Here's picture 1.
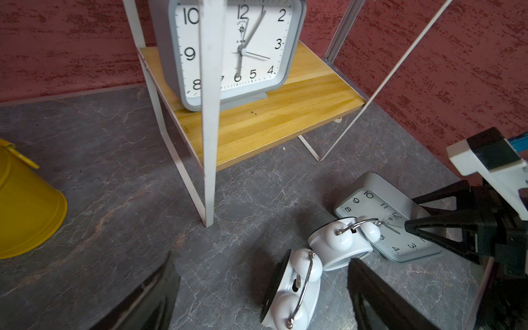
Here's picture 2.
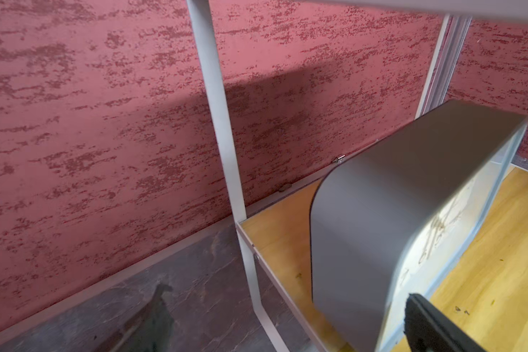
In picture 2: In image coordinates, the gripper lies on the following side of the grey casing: left.
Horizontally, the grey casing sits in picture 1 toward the left.
